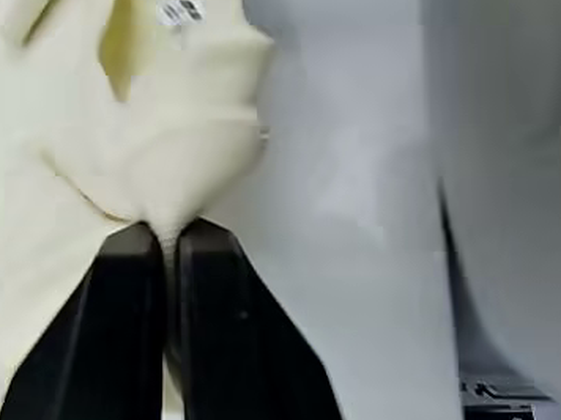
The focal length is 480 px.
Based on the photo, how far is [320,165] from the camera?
0.178 m

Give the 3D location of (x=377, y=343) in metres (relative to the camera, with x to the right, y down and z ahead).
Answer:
(0.029, 0.041, 0.149)

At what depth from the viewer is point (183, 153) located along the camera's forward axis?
90 millimetres

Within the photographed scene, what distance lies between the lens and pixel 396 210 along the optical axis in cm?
16.8

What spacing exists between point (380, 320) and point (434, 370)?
0.064 feet

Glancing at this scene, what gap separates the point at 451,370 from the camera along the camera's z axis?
0.475 feet

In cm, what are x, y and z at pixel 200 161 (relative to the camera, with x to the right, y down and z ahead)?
(-1.5, -0.9, 9.0)

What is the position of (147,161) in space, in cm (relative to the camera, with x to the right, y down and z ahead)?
(-2.6, -1.0, 9.1)

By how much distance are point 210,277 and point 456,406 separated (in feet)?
0.335

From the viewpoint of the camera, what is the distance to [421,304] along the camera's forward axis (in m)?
0.154

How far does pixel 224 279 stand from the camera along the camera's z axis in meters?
0.069

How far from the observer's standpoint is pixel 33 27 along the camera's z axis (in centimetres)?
21.7

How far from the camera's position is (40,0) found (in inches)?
8.43

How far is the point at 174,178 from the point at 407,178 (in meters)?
0.106

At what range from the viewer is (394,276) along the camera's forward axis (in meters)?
0.158
